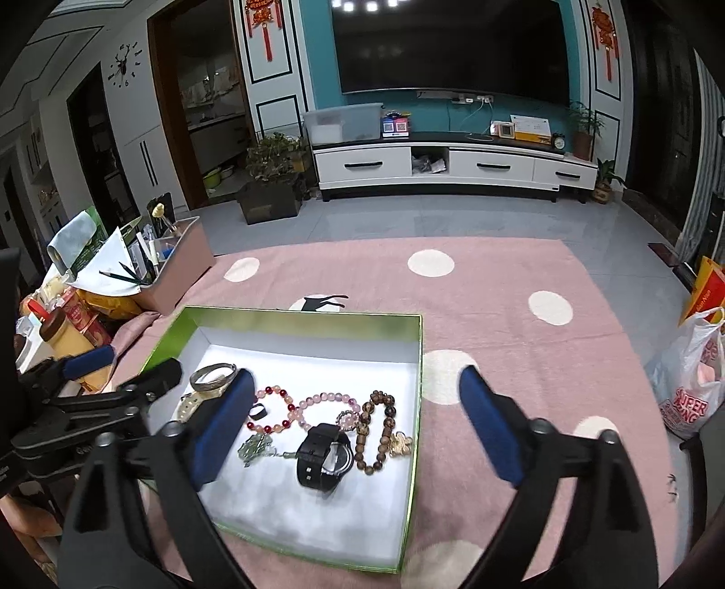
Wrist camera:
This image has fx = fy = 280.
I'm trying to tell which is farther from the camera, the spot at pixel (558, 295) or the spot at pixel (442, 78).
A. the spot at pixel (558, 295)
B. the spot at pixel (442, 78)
B
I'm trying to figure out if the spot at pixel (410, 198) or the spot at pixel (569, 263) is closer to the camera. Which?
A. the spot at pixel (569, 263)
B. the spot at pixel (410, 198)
A
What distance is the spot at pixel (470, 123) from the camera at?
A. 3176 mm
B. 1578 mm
B
